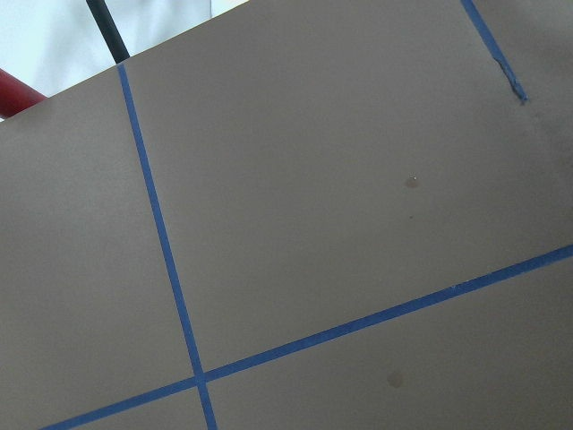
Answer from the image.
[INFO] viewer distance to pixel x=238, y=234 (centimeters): 45.3
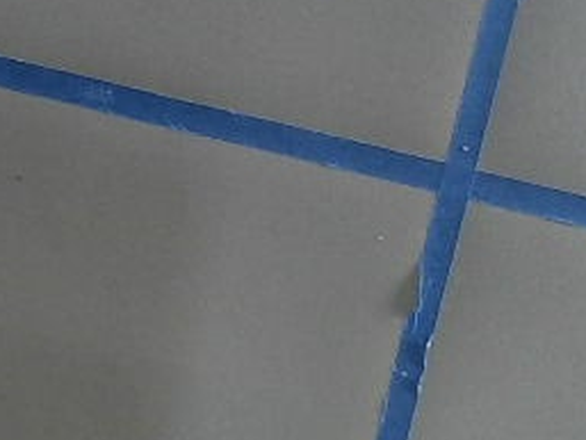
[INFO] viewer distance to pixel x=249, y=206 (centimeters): 34.5
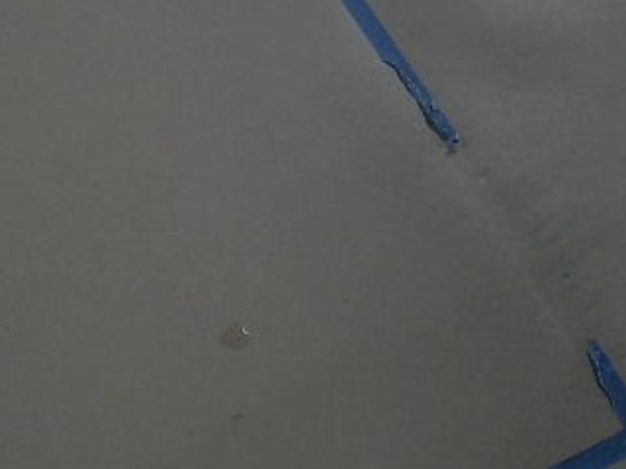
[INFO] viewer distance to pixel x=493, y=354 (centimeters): 39.4
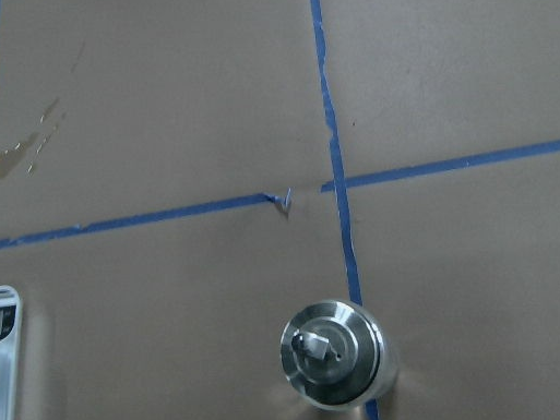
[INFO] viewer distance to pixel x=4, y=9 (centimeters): 62.7
